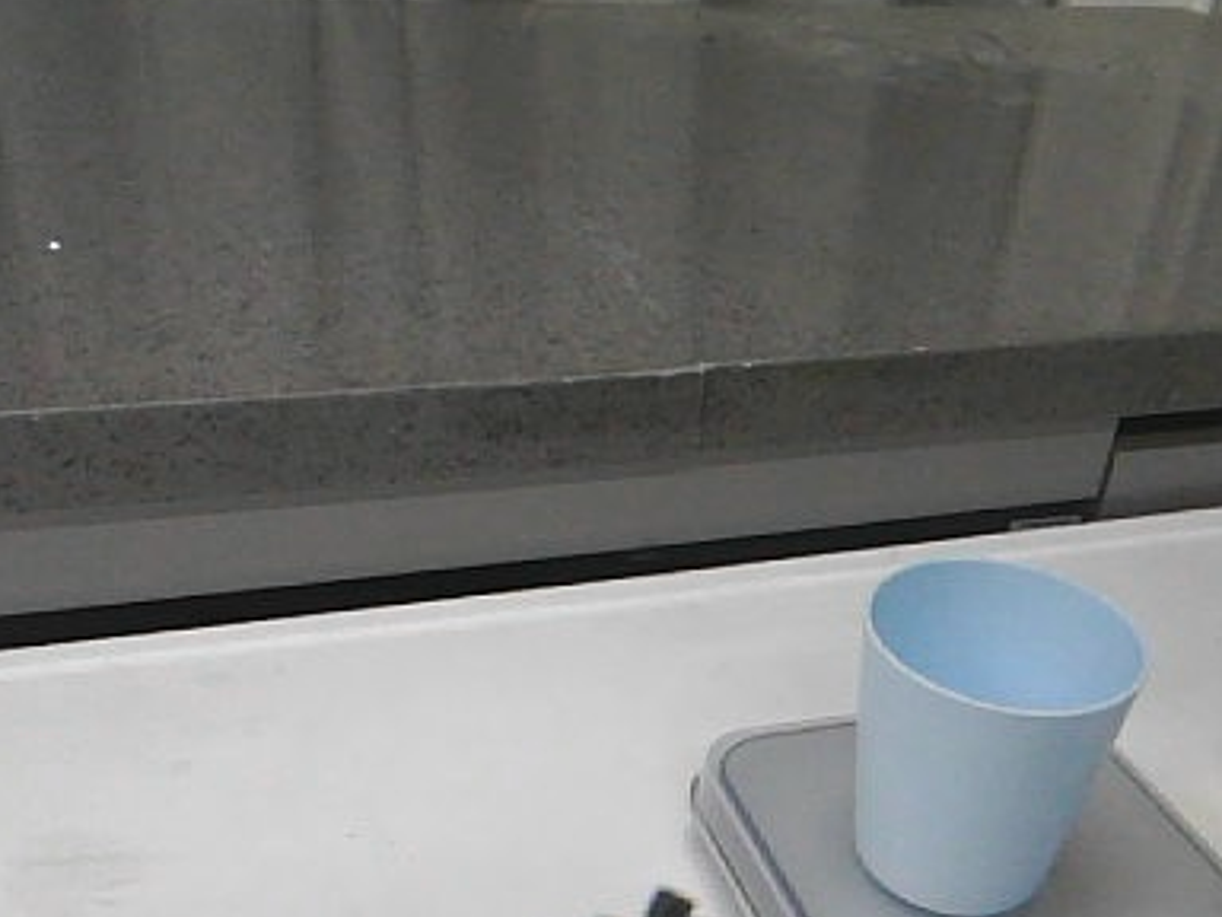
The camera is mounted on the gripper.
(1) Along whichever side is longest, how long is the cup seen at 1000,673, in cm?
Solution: 10.1 cm
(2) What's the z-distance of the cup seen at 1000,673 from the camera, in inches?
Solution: 17.8 in
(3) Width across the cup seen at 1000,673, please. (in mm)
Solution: 66 mm
